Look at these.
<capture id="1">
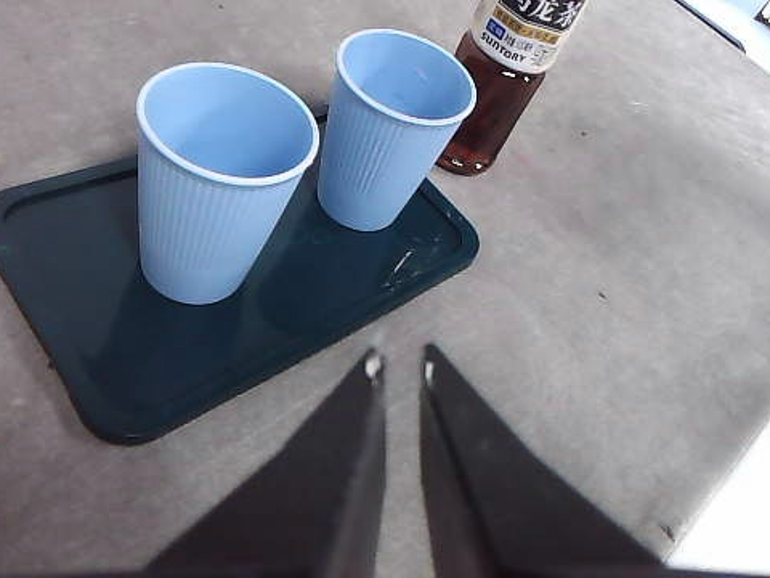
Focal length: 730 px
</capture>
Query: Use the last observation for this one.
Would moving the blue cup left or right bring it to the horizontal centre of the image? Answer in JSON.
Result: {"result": "right"}
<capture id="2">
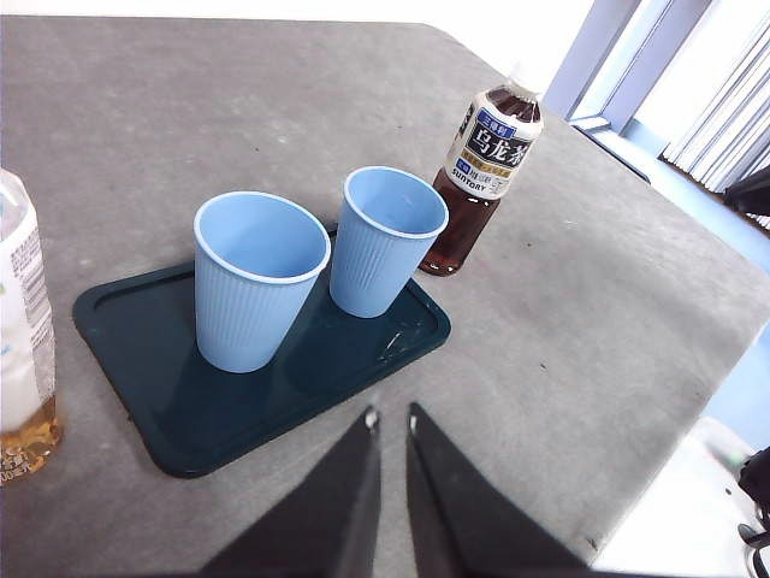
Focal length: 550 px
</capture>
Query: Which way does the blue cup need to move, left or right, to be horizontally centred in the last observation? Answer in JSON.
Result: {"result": "right"}
